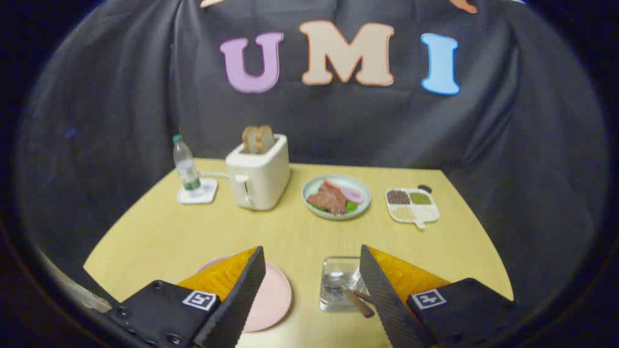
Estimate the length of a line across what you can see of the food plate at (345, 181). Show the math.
Actual size ~ 20.4 cm
Opposite edges: (302, 197), (370, 197)
Size in pixels = 370 - 302 = 68 px
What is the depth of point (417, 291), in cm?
7.4
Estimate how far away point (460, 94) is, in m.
0.61
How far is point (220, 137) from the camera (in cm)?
87.7
